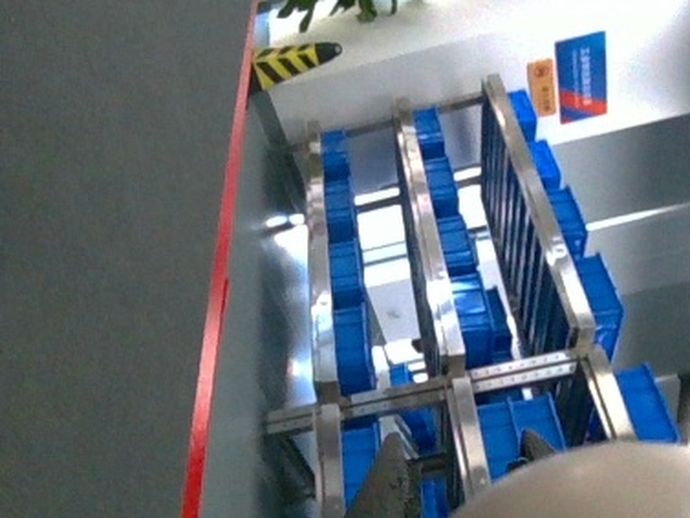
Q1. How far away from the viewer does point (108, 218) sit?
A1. 41.2 cm

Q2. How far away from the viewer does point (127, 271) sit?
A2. 41.9 cm

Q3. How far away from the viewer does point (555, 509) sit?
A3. 7.7 cm

